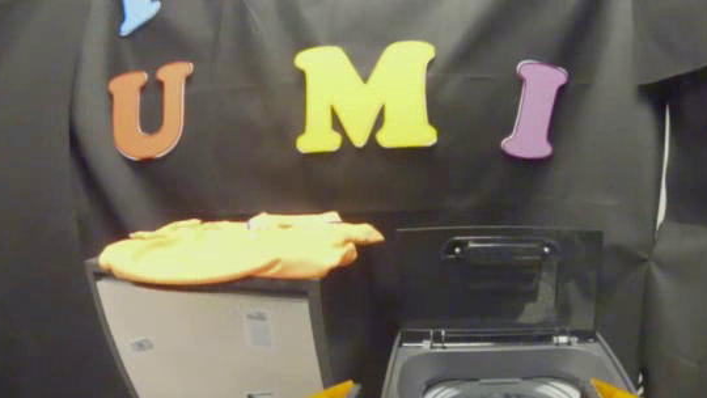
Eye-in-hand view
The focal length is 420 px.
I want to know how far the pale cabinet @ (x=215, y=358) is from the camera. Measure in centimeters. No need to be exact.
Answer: about 50 cm
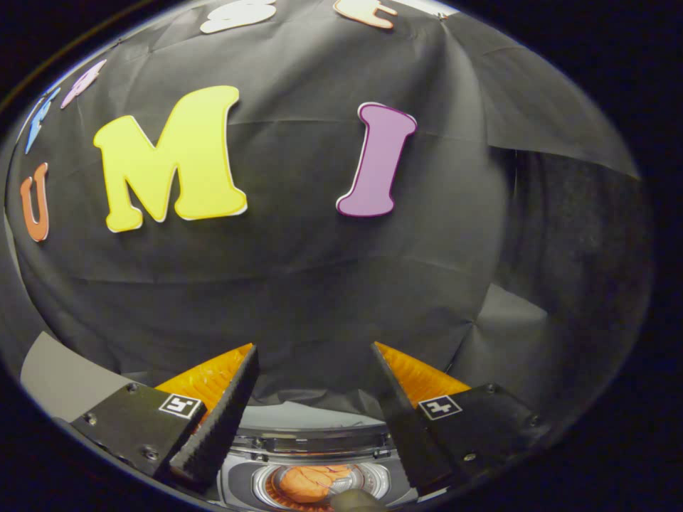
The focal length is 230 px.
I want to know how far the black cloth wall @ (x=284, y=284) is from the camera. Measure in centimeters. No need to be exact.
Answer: about 48 cm
